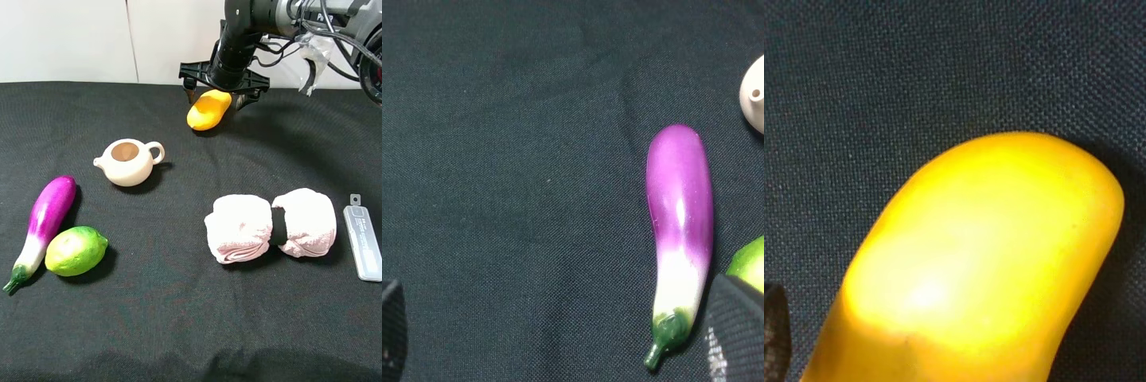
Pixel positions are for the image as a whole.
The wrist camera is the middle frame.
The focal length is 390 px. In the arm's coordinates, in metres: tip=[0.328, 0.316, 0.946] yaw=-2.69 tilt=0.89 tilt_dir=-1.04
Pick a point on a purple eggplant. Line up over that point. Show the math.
Purple eggplant: pixel (680, 230)
Where the gripper would land: (561, 365)
Gap right in the image ≈ 0.092 m
Gap up in the image ≈ 0.088 m
Image right, in the arm's axes = (cos(yaw), sin(yaw)) = (cos(-2.69), sin(-2.69)) = (-0.900, -0.436)
Image up, in the arm's axes = (-sin(yaw), cos(yaw)) = (0.436, -0.900)
Move = gap right · image right + gap up · image up = 0.092 · (-0.900, -0.436) + 0.088 · (0.436, -0.900) = (-0.044, -0.119) m
Target = tip + move = (0.328, 0.316) + (-0.044, -0.119) = (0.284, 0.197) m
Distance to move = √((-0.044)² + (-0.119)²) = 0.127 m
Lined up before moving (within 0.02 m)? 0.127 ≥ 0.02, so no
